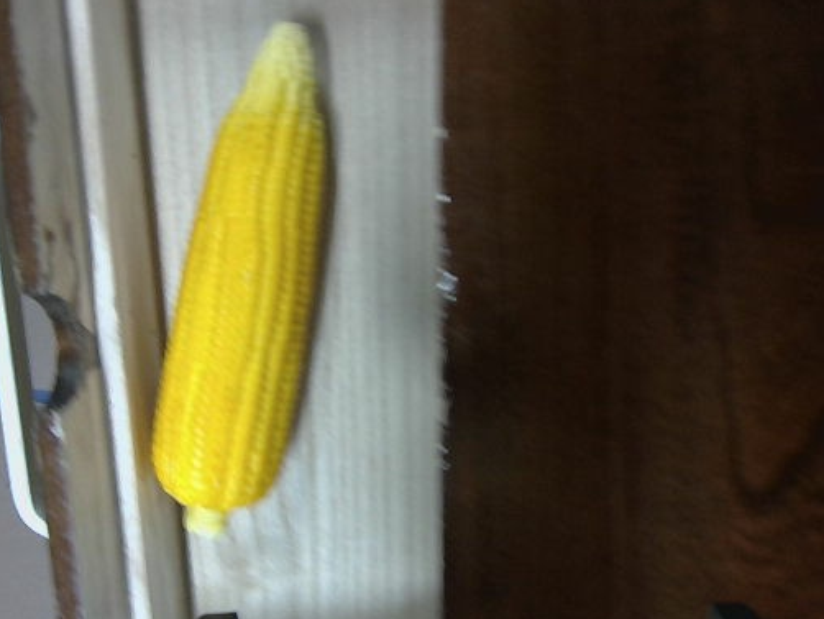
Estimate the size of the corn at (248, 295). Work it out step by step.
Actual size: about 19.0 cm
Edges: (204, 533), (300, 25)
Apparent size = sqrt((300 - 204)^2 + (533 - 25)^2) = 517 px
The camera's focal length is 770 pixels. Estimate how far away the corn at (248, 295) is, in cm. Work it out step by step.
Distance = focal length * actual size / apparent size = 770 * 19.0 / 517 = 28.3 cm
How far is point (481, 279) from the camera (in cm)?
23.6
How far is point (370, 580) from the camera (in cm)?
31.6
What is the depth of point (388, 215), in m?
0.28
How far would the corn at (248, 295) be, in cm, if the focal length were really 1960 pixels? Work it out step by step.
Distance = focal length * actual size / apparent size = 1960 * 19.0 / 517 = 72.0 cm
